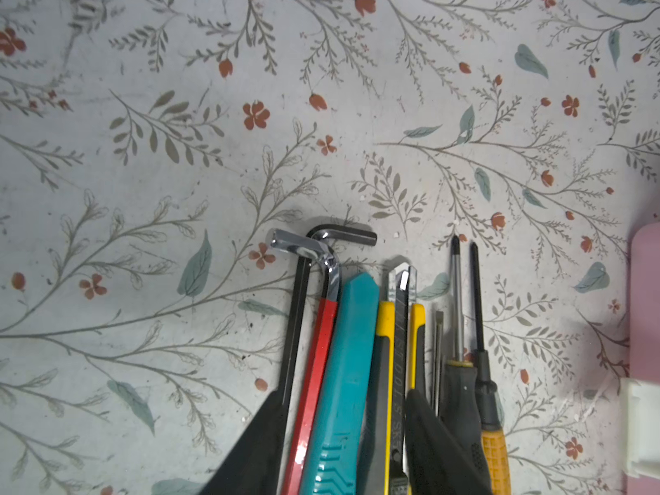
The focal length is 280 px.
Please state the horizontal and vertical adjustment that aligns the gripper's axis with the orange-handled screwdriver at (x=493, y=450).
Right by 9.0 centimeters / down by 8.6 centimeters.
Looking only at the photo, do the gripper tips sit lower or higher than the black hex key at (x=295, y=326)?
Lower.
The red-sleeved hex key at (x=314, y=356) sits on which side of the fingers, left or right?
Left.
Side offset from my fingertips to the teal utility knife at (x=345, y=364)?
Right by 0.3 centimeters.
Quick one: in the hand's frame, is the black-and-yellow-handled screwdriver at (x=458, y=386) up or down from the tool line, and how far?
Down by 5.0 centimeters.
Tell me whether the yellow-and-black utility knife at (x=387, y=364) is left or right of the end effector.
Right.
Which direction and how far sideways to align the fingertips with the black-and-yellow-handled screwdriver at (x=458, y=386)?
Right by 6.8 centimeters.
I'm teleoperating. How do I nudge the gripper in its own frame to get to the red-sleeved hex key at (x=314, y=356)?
Left by 1.4 centimeters / down by 3.4 centimeters / forward by 5.4 centimeters.
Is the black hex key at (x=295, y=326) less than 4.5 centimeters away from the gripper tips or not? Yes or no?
No.
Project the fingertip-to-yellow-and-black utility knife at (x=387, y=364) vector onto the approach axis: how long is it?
5.4 centimeters.
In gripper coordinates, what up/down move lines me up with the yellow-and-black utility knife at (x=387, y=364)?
Down by 4.1 centimeters.
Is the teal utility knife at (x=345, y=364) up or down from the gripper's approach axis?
Down.
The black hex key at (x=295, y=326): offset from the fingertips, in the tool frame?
Left by 2.6 centimeters / down by 2.1 centimeters / forward by 6.3 centimeters.
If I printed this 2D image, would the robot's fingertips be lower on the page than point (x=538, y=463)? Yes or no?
No.
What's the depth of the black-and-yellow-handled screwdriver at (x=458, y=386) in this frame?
15.9 centimeters.
